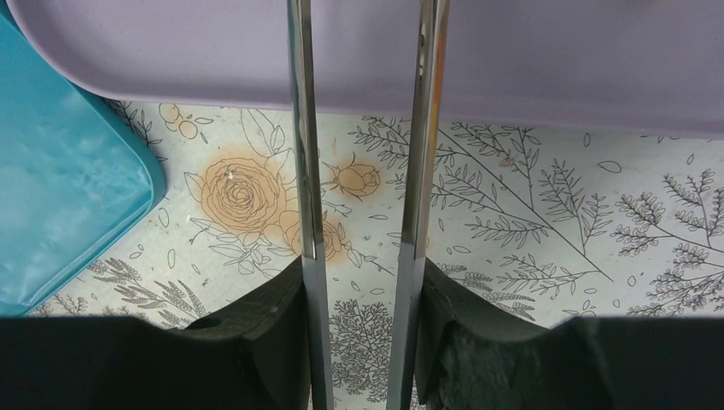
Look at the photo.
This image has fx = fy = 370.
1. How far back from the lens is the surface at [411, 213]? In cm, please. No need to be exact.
10 cm
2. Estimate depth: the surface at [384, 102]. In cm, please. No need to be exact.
15 cm
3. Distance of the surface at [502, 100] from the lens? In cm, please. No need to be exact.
15 cm
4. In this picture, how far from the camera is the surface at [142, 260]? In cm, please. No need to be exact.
20 cm
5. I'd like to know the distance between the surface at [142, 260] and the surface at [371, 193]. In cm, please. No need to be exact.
13 cm
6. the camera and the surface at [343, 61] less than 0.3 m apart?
yes
